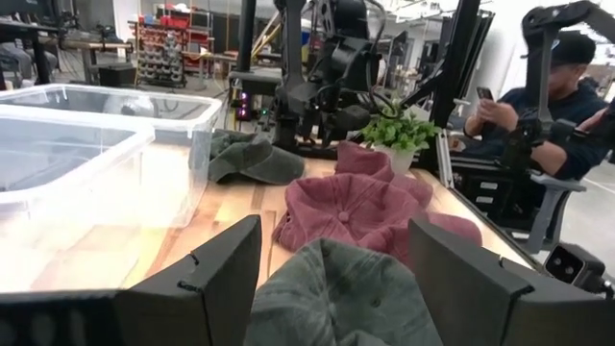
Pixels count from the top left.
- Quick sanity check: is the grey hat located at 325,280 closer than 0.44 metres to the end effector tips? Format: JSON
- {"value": true}
